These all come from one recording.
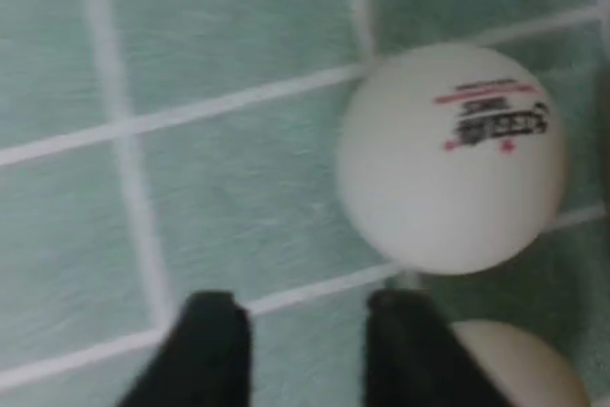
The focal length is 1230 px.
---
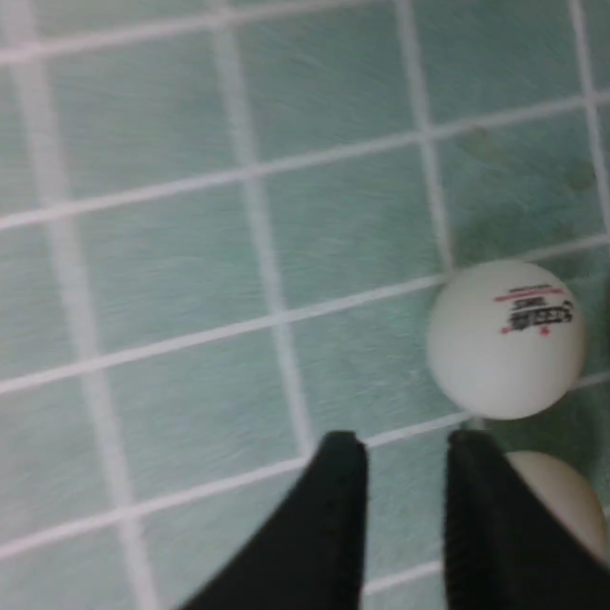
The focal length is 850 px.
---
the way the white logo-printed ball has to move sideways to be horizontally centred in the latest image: left.
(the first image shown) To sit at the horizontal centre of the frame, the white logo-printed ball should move left.
